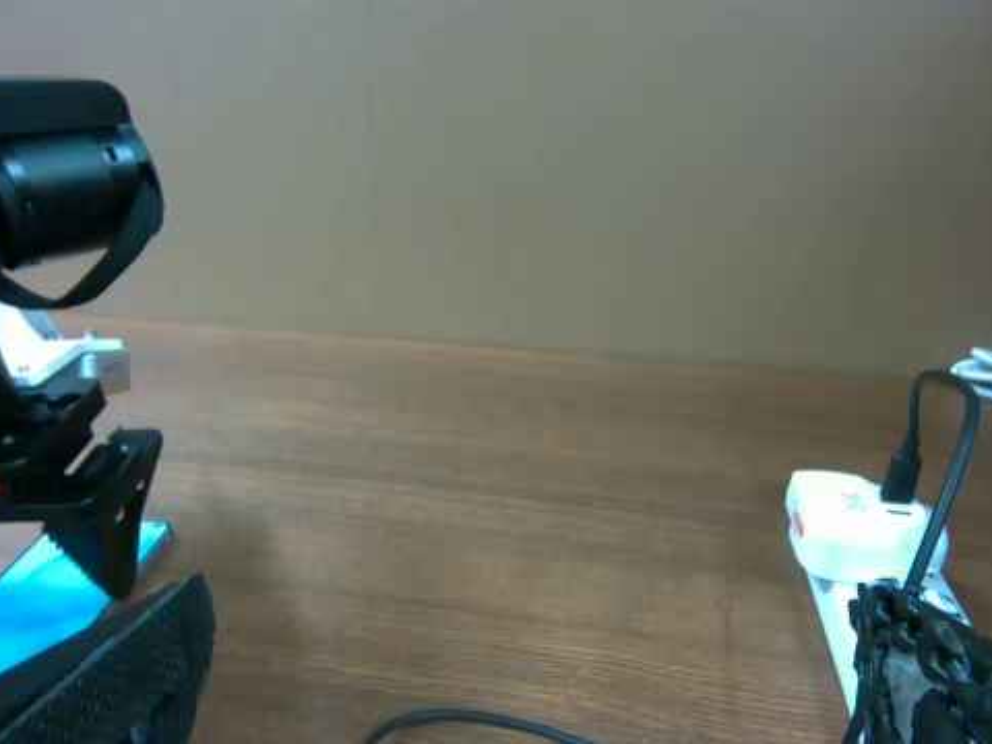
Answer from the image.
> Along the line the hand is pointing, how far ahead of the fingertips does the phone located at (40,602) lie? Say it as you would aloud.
Eighteen centimetres
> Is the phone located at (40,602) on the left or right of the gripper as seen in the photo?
Left
